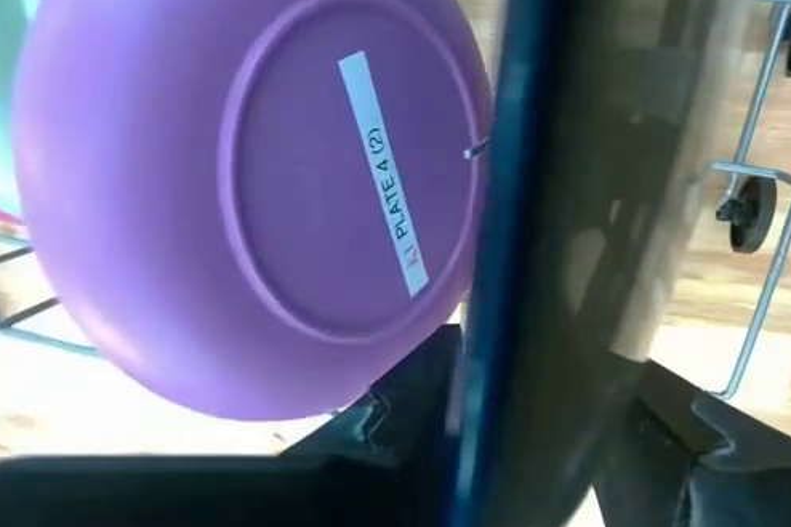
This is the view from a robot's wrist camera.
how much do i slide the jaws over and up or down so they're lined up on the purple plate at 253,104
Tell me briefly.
Shift it 2.6 inches to the left and 1.8 inches up.
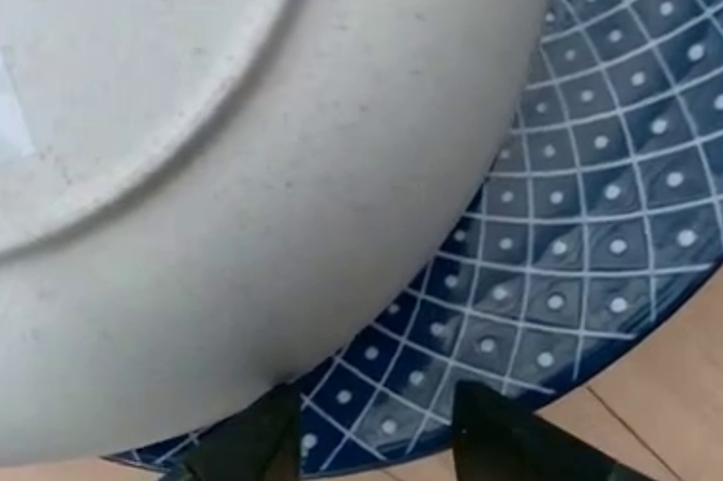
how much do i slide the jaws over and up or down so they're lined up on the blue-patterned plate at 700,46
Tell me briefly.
Shift it 2.0 inches to the right and 2.3 inches up.
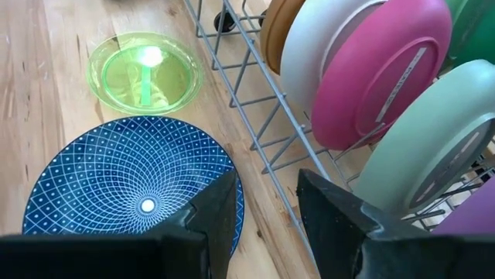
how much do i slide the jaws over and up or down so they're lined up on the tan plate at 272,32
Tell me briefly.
Shift it 0.7 inches to the right and 2.7 inches up.
